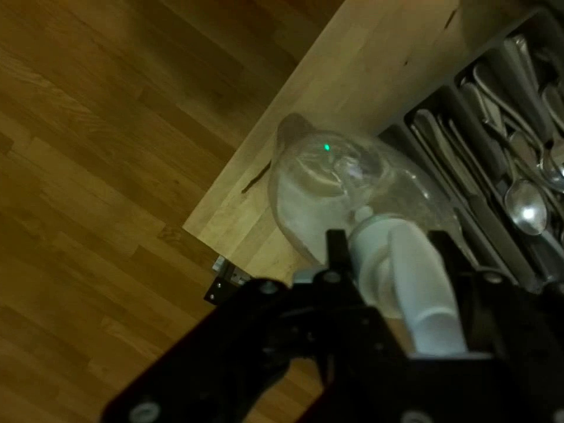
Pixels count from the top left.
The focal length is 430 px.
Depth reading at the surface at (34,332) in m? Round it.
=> 1.6 m
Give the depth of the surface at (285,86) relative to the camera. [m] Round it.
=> 0.5 m
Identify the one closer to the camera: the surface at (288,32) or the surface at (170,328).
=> The surface at (288,32)
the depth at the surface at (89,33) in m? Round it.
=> 1.3 m
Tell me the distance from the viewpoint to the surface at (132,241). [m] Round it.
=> 1.5 m
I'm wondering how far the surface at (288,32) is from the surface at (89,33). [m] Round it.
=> 0.6 m
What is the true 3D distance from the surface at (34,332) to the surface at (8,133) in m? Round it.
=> 0.7 m
